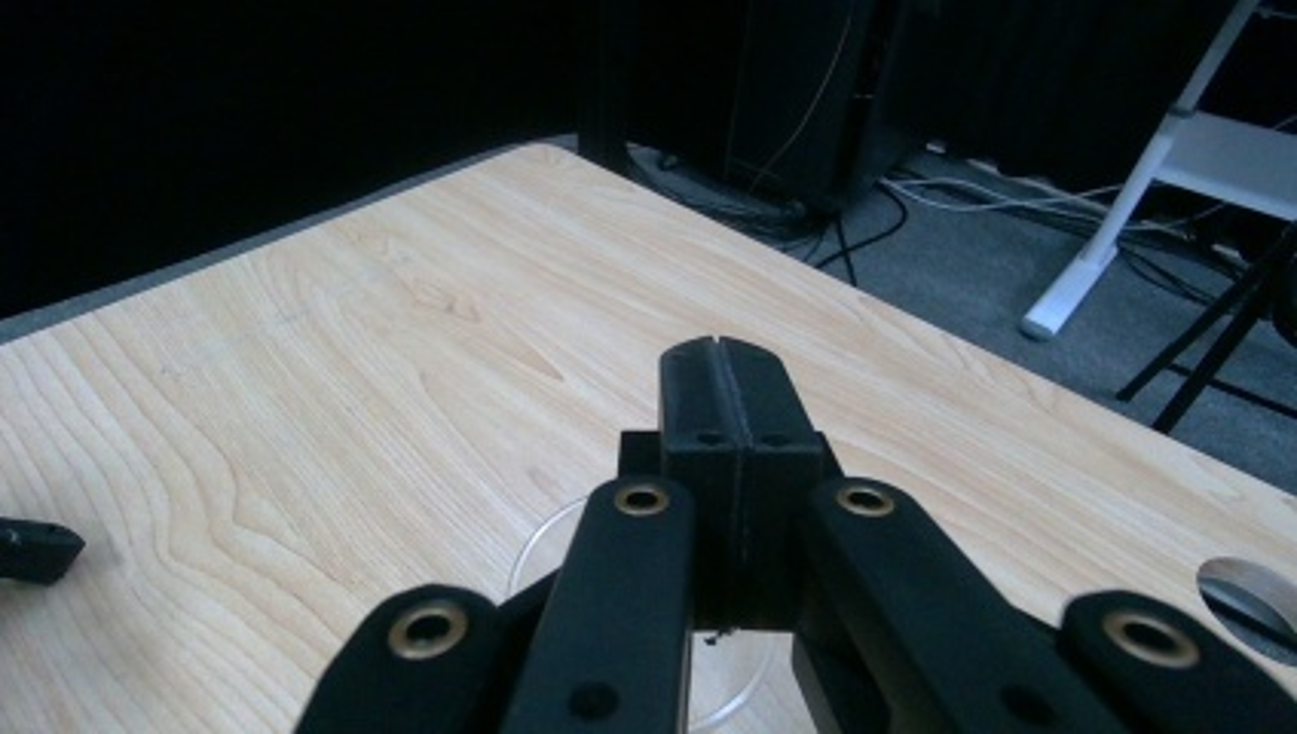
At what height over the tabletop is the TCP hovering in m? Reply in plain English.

The fingertips are 0.173 m off the tabletop.

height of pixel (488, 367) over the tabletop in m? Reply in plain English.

Measured up from the tabletop, pixel (488, 367) is at 0.000 m.

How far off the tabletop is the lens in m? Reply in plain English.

The lens's height over the tabletop is 0.253 m.

